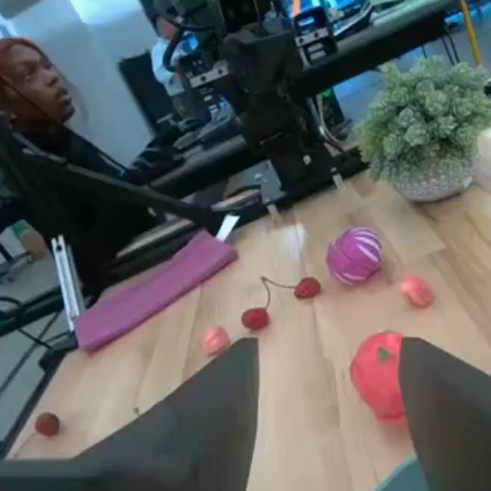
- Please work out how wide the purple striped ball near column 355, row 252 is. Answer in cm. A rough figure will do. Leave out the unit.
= 5
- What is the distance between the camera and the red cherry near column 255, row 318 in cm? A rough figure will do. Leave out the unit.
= 46
